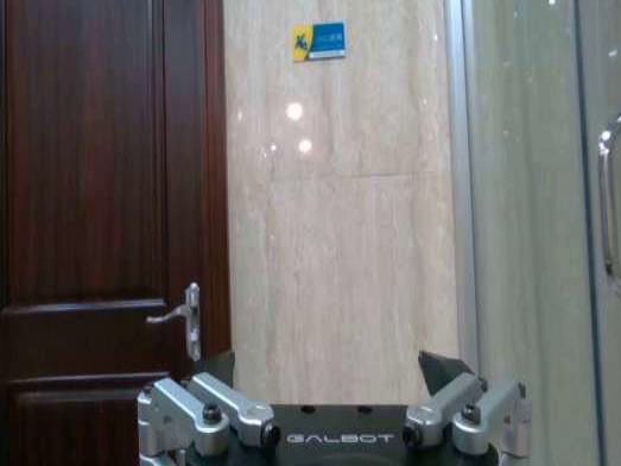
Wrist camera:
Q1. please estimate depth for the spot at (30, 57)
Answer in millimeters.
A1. Around 1009 millimeters.

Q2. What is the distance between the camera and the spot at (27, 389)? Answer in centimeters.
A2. That's 97.6 centimeters.

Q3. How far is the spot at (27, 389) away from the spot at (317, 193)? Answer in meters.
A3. Around 0.834 meters, point to point.

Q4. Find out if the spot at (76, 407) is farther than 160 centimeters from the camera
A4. no

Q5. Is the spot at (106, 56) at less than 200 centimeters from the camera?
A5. yes

